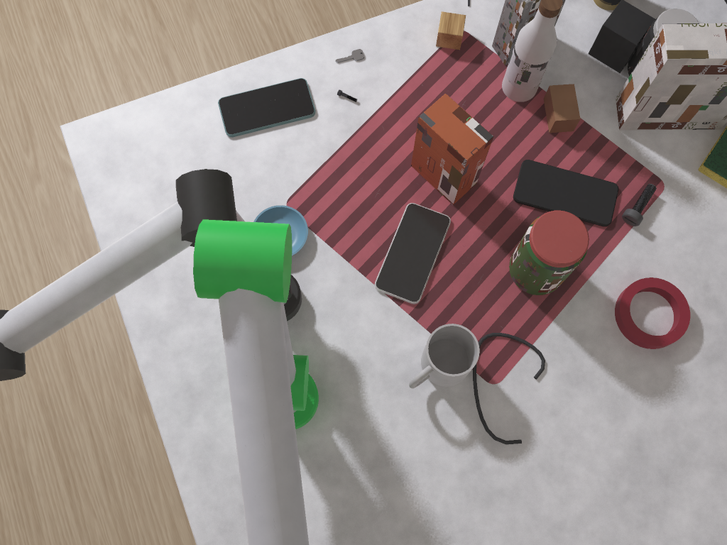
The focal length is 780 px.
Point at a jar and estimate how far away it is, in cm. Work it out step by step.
Pixel: (549, 252)
Opposite edges: (526, 232), (571, 272)
Size in pixels = √((571 - 526)² + (272 - 232)²) = 60 px
Real size ≈ 8.4 cm
Distance = focal length · real size / size in pixels = 780 · 8.4 / 60 = 109.2 cm
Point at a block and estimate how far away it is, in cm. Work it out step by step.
Pixel: (561, 108)
Opposite edges: (558, 85), (565, 131)
Size in pixels = √((565 - 558)² + (131 - 85)²) = 47 px
Real size ≈ 7.6 cm
Distance = focal length · real size / size in pixels = 780 · 7.6 / 47 = 126.1 cm
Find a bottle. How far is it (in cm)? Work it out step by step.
Pixel: (532, 53)
Opposite edges: (515, 42), (551, 55)
Size in pixels = √((551 - 515)² + (55 - 42)²) = 38 px
Real size ≈ 5.8 cm
Distance = focal length · real size / size in pixels = 780 · 5.8 / 38 = 119.1 cm
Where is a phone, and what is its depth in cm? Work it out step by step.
Pixel: (266, 107)
Opposite edges: (222, 118), (311, 96)
Size in pixels = √((311 - 222)² + (118 - 96)²) = 92 px
Real size ≈ 15.2 cm
Distance = focal length · real size / size in pixels = 780 · 15.2 / 92 = 128.9 cm
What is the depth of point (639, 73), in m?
1.211
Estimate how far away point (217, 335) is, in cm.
119.9
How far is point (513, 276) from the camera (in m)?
1.211
